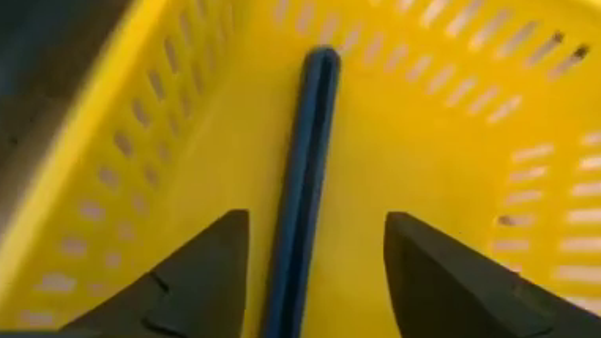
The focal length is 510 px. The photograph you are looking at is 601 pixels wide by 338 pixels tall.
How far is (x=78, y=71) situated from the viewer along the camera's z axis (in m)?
0.137

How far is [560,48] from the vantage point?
4.76 inches

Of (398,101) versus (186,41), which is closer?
(186,41)

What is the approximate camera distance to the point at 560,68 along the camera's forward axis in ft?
0.413

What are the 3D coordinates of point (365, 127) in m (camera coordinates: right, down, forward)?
(0.018, -0.012, 0.145)

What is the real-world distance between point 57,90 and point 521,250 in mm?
130

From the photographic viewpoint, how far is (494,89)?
0.456 feet

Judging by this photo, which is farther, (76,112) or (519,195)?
(519,195)

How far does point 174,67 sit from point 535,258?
0.099m

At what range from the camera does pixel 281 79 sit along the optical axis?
143 mm

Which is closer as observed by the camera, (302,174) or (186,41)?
(186,41)

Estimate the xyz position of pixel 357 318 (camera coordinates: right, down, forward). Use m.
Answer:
(0.014, 0.038, 0.134)

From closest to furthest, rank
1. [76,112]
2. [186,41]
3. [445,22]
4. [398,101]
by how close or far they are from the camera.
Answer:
[76,112], [186,41], [445,22], [398,101]

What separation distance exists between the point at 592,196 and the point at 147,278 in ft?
0.340

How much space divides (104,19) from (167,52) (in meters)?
0.051

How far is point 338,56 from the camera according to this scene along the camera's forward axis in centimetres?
13.9

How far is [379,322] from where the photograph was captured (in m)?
0.135

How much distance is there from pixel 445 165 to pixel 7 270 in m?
0.114

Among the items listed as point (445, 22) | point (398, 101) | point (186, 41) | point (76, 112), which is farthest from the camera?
point (398, 101)

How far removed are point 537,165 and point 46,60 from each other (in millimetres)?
132

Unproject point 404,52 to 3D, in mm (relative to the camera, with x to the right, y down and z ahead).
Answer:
(28, -31, 136)

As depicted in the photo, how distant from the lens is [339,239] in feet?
0.450

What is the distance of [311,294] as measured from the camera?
5.22 inches
